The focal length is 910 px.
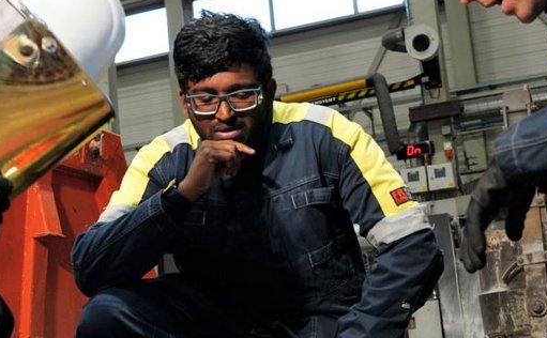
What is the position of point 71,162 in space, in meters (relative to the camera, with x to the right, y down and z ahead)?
(-0.77, -0.03, 3.45)

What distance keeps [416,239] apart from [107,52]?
94 centimetres

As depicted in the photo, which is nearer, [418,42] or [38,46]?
[38,46]

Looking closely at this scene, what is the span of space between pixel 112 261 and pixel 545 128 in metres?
1.27

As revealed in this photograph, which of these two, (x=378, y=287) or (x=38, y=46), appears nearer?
(x=38, y=46)

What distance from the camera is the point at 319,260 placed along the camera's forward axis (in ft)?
7.96

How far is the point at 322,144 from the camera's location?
2.46m

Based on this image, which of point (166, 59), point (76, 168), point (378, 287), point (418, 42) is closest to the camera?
point (378, 287)

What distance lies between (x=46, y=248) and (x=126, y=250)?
1044 millimetres

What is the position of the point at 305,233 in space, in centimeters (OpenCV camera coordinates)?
(8, 17, 243)

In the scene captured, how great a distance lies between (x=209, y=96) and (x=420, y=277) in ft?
2.31

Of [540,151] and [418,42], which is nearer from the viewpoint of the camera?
[540,151]

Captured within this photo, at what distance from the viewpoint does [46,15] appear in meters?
1.67

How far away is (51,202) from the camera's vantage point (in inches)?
130

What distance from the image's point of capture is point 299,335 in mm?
2398

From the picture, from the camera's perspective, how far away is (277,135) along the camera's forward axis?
253 centimetres

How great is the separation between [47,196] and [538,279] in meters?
2.88

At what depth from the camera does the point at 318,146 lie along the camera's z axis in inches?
97.1

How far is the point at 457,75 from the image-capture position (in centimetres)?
1091

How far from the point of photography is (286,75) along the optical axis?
11.6 metres

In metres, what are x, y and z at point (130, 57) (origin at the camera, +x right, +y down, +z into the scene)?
(-1.92, -1.50, 12.15)

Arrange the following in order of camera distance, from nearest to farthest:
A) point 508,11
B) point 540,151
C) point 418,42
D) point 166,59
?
point 540,151
point 508,11
point 418,42
point 166,59

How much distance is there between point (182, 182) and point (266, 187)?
285 millimetres
